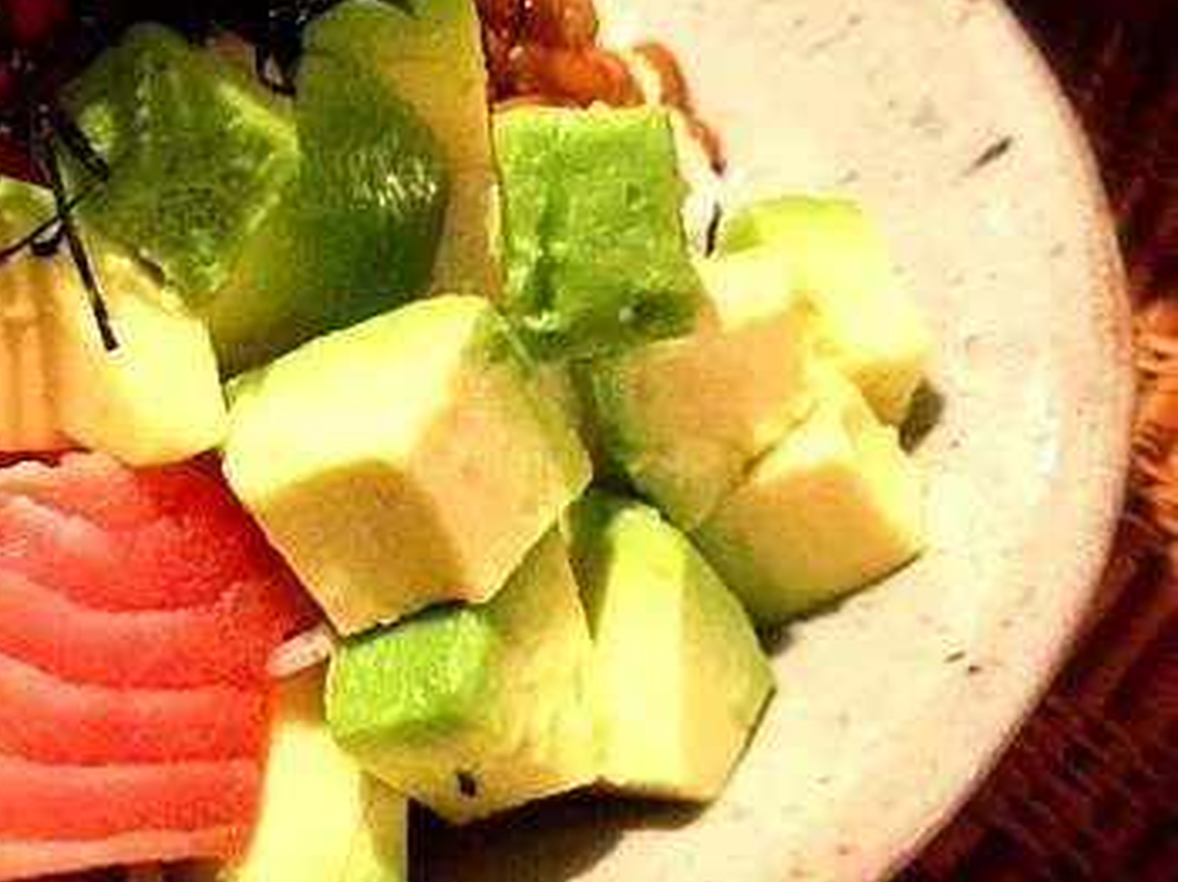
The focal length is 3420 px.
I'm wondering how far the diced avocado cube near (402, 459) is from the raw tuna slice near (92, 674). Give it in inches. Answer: About 1.4 inches
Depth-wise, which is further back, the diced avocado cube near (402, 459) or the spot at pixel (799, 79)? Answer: The spot at pixel (799, 79)
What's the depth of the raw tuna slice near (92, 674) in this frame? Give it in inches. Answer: About 11.2 inches
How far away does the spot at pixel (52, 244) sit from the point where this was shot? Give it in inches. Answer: About 11.4 inches
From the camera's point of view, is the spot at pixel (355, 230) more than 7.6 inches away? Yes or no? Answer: Yes
